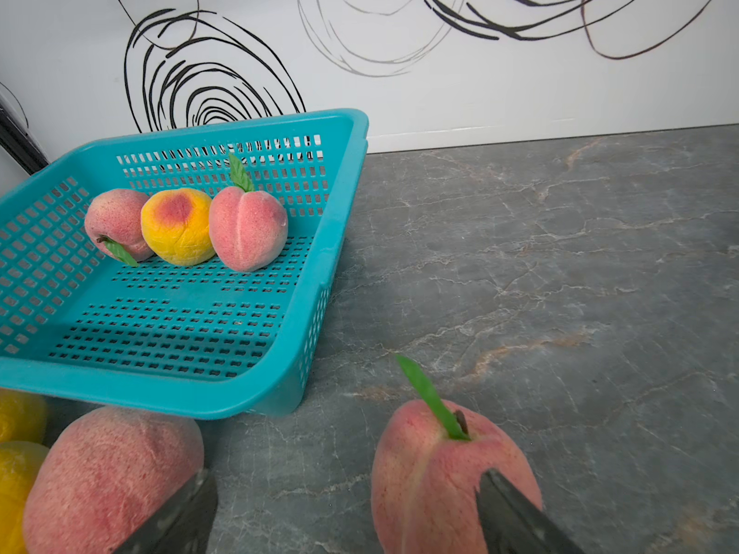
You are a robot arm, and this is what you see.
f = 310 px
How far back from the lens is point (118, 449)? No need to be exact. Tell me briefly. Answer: That's 15 centimetres.
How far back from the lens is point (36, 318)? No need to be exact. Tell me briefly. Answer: That's 28 centimetres.
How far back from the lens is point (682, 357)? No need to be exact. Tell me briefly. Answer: That's 21 centimetres.
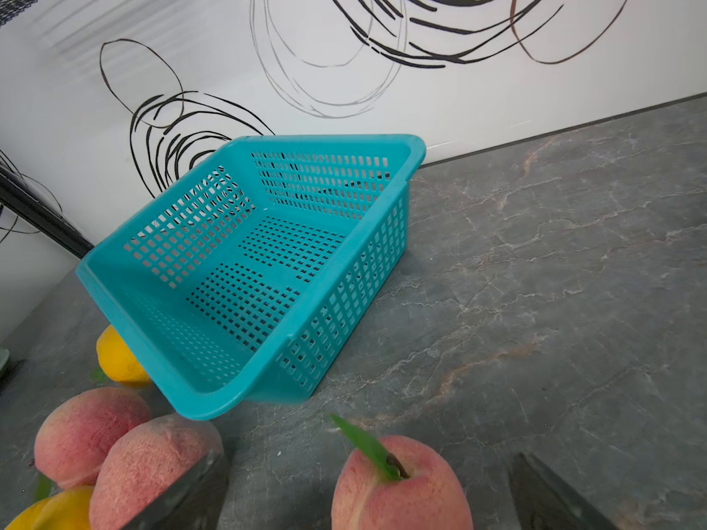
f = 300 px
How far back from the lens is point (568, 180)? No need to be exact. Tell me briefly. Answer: That's 31 centimetres.
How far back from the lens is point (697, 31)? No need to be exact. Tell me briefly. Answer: That's 31 centimetres.
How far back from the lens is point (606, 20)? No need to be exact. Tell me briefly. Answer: That's 32 centimetres.
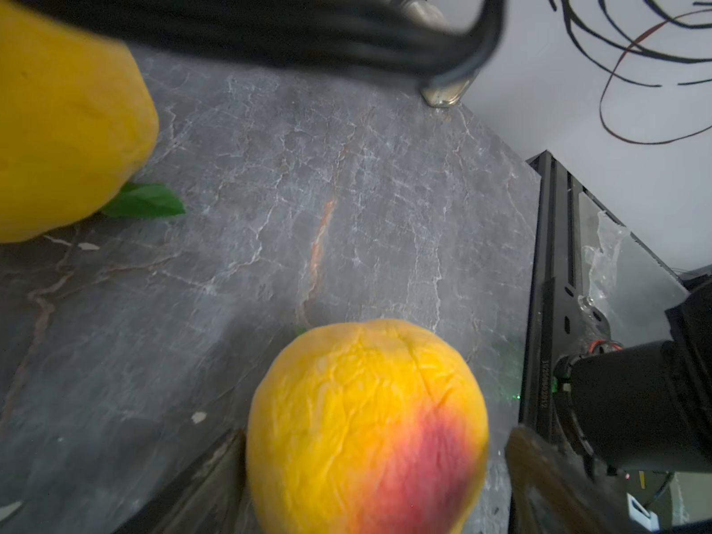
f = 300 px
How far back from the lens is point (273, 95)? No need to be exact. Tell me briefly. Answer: That's 21 centimetres.
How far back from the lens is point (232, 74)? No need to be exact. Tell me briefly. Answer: That's 20 centimetres.
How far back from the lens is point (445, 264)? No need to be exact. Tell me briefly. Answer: That's 21 centimetres.
